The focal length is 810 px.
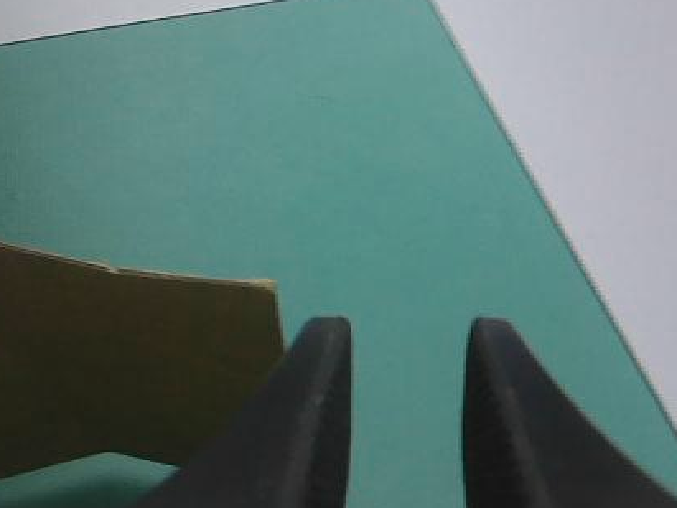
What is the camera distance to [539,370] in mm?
103

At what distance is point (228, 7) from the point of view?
0.611 m

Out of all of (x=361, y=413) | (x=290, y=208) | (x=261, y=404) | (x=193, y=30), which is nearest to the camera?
(x=261, y=404)

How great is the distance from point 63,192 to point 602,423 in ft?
1.118

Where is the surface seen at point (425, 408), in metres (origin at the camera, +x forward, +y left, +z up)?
(0.428, -0.045, -0.079)

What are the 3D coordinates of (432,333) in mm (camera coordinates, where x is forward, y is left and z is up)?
(451, -52, -44)

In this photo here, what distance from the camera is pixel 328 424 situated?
9.7 centimetres

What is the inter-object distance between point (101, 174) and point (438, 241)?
216 millimetres

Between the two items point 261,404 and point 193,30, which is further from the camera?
point 193,30

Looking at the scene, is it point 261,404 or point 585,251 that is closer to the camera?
point 261,404

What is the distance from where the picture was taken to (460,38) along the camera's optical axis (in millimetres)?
585

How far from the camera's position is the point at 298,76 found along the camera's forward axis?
22.30 inches

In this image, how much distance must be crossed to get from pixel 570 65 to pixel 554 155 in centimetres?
9.0

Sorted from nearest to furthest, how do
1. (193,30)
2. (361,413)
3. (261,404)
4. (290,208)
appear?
(261,404) < (361,413) < (290,208) < (193,30)

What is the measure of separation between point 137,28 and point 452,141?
9.82 inches

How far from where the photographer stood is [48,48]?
1.927 feet

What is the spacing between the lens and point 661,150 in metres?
0.517

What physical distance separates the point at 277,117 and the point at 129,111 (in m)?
0.099

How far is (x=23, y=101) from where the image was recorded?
0.558 m

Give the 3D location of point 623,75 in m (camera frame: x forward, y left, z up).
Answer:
(0.559, -0.203, 0.127)

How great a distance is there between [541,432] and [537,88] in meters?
0.499

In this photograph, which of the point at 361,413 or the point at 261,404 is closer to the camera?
the point at 261,404

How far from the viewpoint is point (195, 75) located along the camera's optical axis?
570mm
